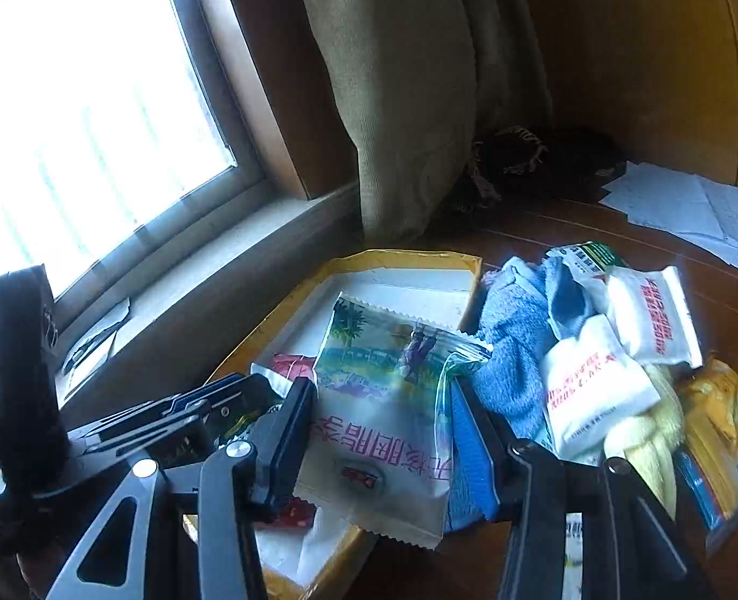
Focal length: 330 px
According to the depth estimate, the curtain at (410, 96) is 29.2 cm from the camera.
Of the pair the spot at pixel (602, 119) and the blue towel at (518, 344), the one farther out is the spot at pixel (602, 119).
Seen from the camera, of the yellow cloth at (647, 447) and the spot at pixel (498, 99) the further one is the spot at pixel (498, 99).
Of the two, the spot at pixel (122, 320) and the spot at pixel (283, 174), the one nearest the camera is the spot at pixel (122, 320).
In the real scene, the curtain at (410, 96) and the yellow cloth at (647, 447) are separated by 35.3 cm, point to point.
